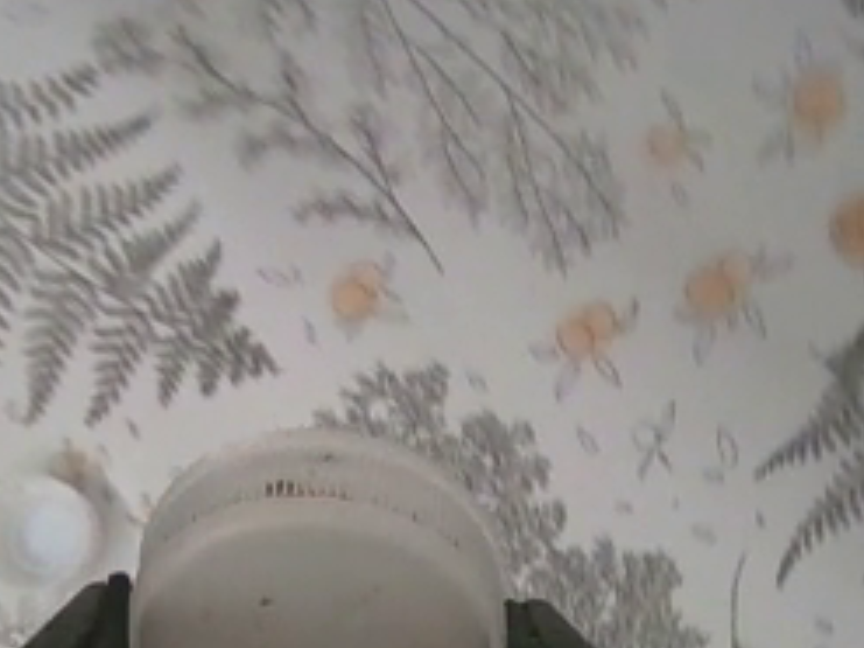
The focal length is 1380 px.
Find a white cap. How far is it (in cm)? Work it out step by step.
Pixel: (323, 604)
Opposite edges: (131, 611), (505, 611)
Span in pixels = 505 - 131 = 374 px
Real span ~ 3.7 cm
Depth = focal length * real span / span in pixels = 1380 * 3.7 / 374 = 13.7 cm
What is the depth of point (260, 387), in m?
0.375
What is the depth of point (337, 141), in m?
0.382
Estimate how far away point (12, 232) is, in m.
0.390
